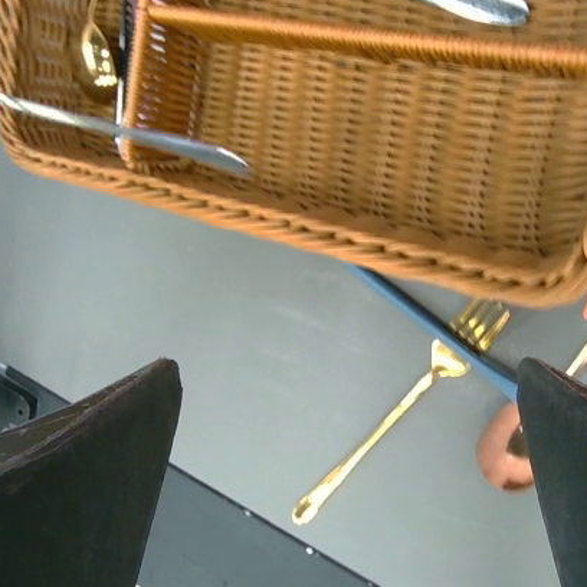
Which way, up or down in the image, would the gold fork located at [482, 321] have to slide to end up at the silver fork located at [479, 2]? Answer in JSON.
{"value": "up"}
If the gripper moves 200 millimeters straight forward, do its fingertips overshoot the position level with the gold fork located at [482, 321]? Answer in JSON.
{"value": true}
Answer right or left: which side of the gripper is the gold fork located at [482, 321] on in the image? Answer in JSON.
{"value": "right"}
Are the fingertips left or right of the silver fork located at [479, 2] from this viewpoint? Answer in JSON.
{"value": "left"}
